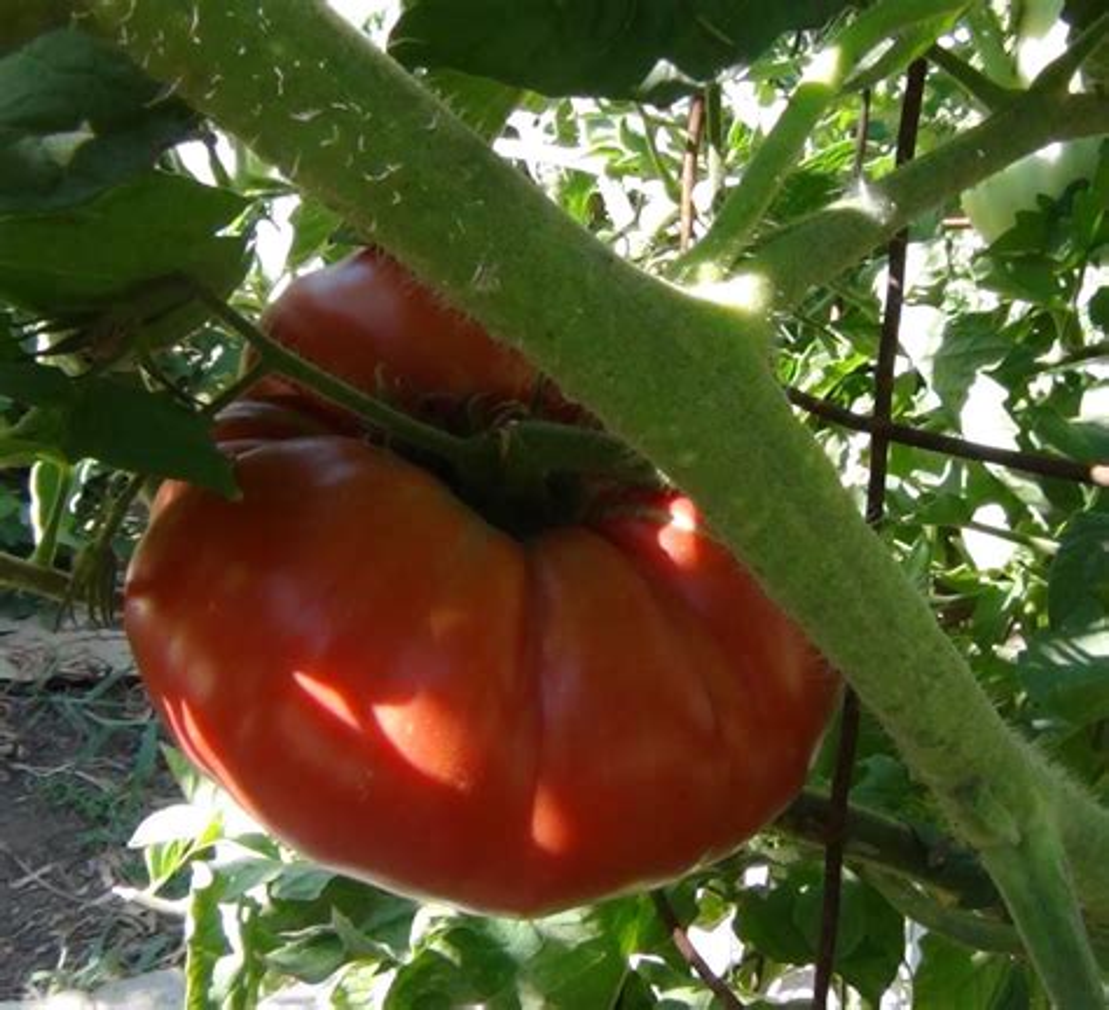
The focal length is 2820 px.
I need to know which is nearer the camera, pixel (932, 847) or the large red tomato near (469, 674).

The large red tomato near (469, 674)

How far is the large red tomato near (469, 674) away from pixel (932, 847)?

12.5 centimetres

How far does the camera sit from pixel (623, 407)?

40.5 centimetres

